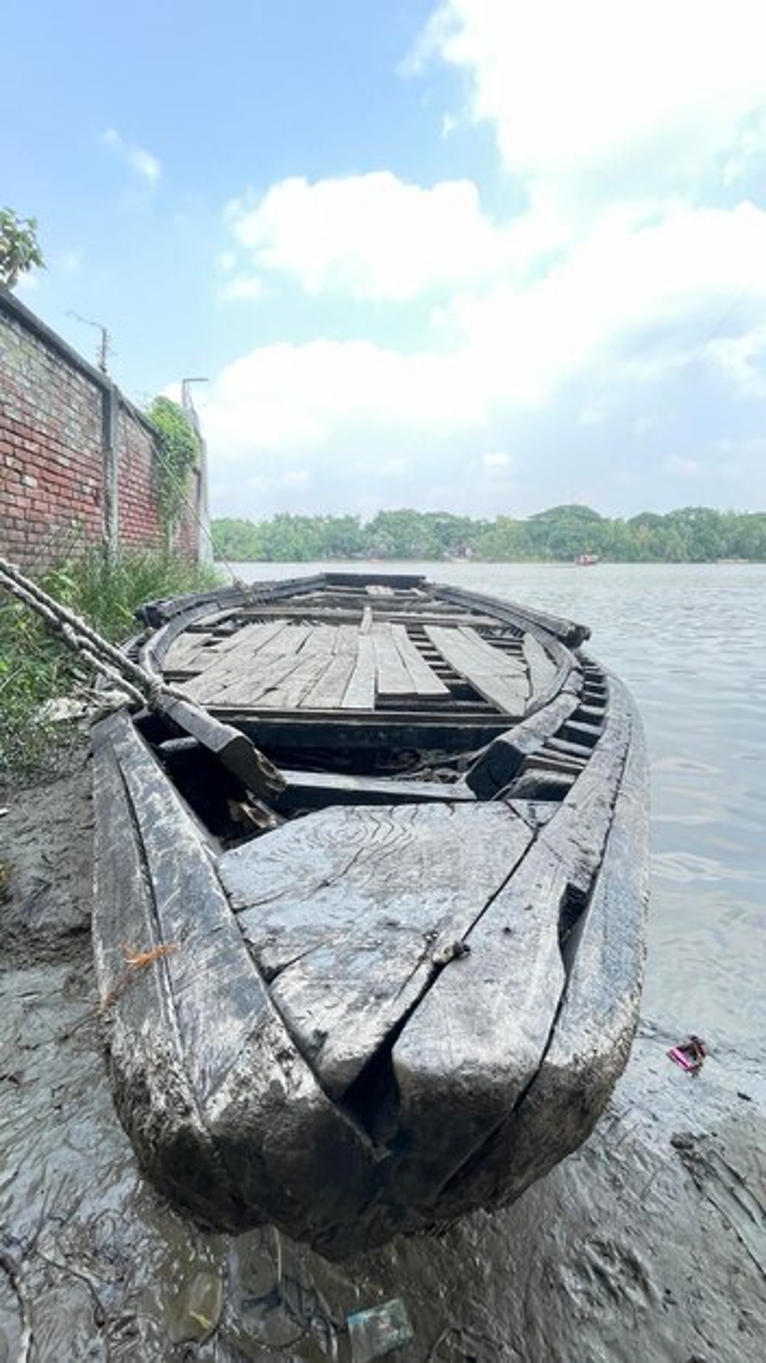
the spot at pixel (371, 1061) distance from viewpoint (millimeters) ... 2085
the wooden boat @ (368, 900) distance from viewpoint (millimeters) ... 2724
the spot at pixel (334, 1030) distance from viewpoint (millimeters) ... 2144
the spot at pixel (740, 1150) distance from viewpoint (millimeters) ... 3811
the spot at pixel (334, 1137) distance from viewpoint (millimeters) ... 2022
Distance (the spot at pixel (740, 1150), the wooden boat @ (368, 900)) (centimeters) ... 229.8
